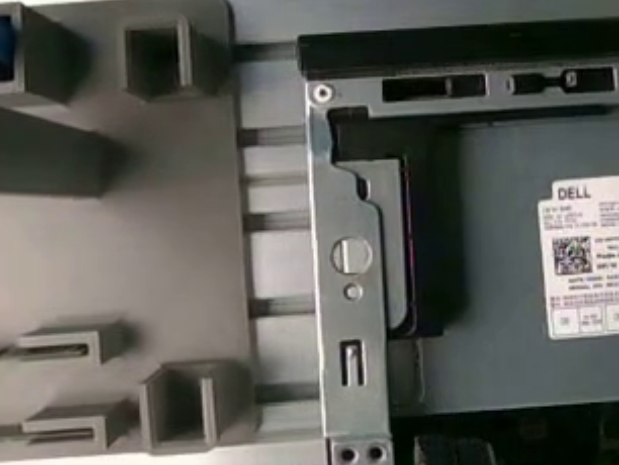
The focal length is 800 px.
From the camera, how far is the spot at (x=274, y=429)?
0.382 m

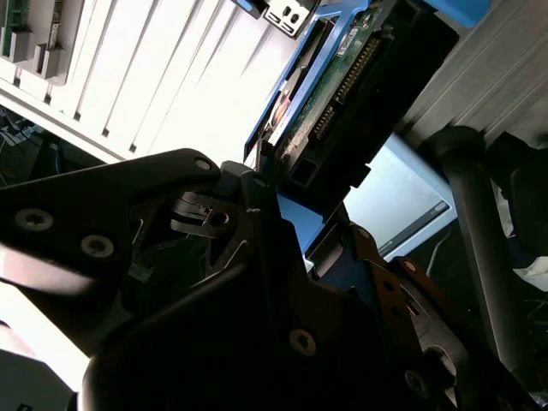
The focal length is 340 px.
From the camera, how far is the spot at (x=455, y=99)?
0.394 m

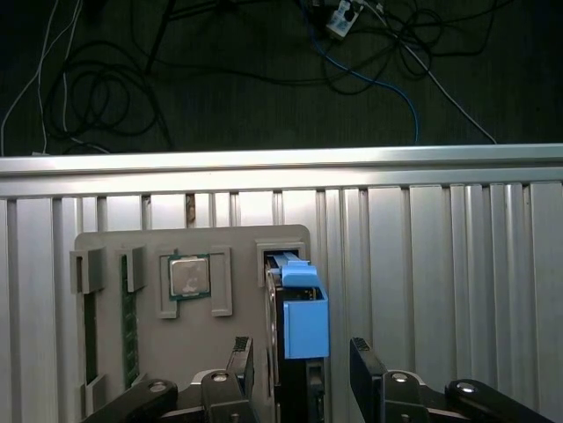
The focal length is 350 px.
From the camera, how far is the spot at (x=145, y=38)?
1.139 m

